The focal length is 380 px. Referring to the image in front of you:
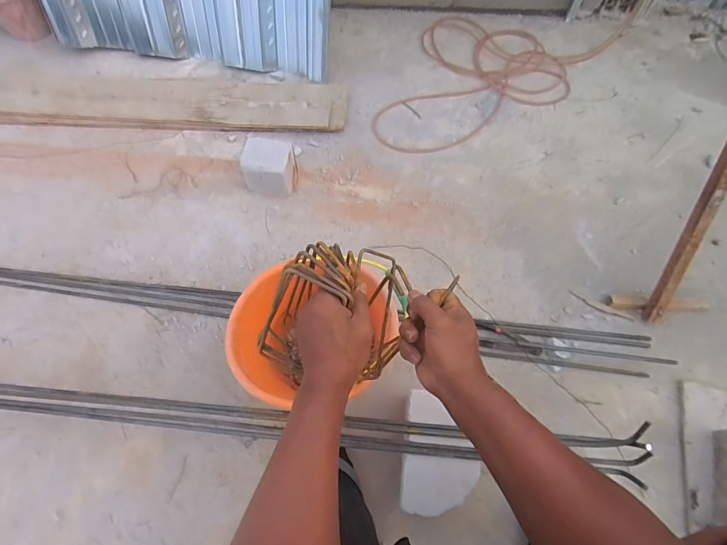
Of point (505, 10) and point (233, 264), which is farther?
point (505, 10)

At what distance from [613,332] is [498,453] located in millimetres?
770

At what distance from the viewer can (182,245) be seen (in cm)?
110.2

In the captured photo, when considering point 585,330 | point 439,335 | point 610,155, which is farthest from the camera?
point 610,155

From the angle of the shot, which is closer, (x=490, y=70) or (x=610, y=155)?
(x=610, y=155)

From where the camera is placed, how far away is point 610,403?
0.841m

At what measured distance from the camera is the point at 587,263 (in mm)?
1038

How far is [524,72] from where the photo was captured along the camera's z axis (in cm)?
149.0

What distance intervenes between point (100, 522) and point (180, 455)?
0.565 ft

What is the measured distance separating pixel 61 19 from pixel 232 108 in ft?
2.751

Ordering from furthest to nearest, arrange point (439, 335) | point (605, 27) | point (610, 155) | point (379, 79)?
point (605, 27) → point (379, 79) → point (610, 155) → point (439, 335)

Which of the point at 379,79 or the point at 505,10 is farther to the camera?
the point at 505,10

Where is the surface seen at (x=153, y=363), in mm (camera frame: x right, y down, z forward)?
(-509, 222, 930)

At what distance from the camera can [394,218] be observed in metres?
1.129

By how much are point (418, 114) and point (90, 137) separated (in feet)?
3.737

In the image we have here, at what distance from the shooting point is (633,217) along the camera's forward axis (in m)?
1.130

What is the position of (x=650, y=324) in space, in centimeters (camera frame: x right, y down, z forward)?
(71.8, 13.1, 92.4)

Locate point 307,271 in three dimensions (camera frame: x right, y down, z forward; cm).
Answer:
(-5.4, -0.1, 37.2)

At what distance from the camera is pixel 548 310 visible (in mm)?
975

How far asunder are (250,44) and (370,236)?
0.979m

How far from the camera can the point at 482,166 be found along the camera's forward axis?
1.251 metres

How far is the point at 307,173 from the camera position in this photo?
124.3 cm

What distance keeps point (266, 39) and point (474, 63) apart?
2.700 feet
